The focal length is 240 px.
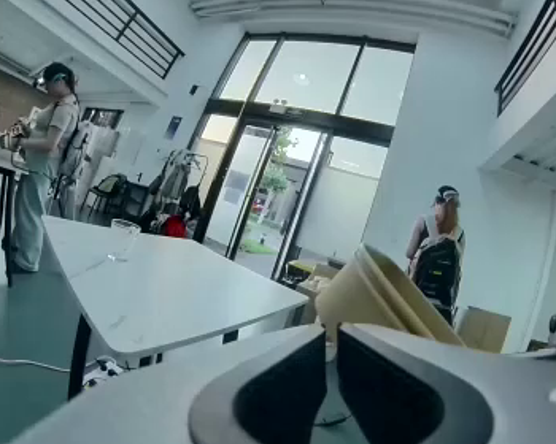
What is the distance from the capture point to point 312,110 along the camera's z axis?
350.0 cm

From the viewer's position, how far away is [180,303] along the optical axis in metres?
0.54

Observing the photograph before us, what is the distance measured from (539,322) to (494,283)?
3.132 feet

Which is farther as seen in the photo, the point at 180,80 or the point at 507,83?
the point at 180,80

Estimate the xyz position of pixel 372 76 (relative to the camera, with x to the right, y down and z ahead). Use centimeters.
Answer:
(142.5, -233.2, 323.3)

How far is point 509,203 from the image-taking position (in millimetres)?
2043

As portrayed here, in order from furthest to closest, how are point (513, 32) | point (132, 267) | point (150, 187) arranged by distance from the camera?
1. point (150, 187)
2. point (513, 32)
3. point (132, 267)

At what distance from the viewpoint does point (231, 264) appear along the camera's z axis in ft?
3.45

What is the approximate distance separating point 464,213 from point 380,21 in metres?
3.33

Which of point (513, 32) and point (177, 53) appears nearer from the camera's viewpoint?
point (513, 32)

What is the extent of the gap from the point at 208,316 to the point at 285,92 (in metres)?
4.14

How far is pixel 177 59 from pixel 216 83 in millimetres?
1475

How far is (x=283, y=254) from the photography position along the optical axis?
132.60 inches

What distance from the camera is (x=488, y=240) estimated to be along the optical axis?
2.12 metres

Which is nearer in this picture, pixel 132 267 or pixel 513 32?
pixel 132 267

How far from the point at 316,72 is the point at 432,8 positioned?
7.088 feet

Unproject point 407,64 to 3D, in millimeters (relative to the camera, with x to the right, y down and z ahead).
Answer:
(1968, -2554, 3014)

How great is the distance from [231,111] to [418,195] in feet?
11.40

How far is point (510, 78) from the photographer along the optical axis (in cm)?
178.5

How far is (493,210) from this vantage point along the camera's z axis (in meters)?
2.12

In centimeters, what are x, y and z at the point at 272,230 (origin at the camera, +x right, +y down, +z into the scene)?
(-8.6, 13.1, 359.8)

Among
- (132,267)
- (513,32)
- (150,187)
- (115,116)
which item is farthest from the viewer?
(115,116)

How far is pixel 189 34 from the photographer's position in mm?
4599
